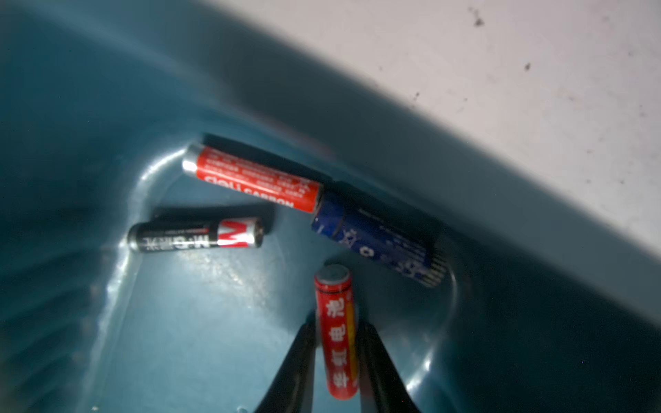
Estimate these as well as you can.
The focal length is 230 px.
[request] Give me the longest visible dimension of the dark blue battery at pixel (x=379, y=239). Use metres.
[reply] Around 0.051 metres
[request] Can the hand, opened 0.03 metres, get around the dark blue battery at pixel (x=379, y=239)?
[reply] Yep
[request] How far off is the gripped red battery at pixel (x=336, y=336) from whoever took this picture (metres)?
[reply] Around 0.082 metres
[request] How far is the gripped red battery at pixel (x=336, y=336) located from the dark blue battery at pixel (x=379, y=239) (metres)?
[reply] Around 0.036 metres
